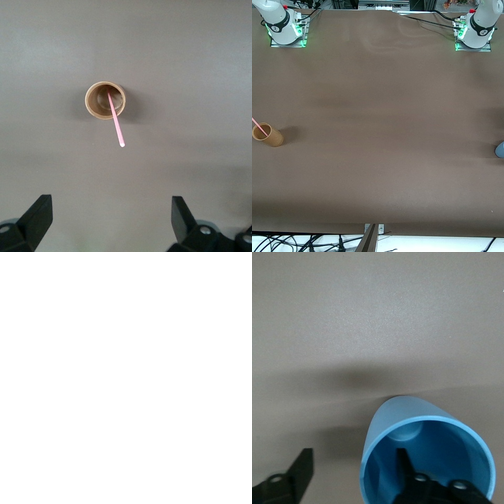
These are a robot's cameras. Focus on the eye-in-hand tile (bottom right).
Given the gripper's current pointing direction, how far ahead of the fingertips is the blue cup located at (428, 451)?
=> 32 mm
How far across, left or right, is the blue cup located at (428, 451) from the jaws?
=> right 70 mm
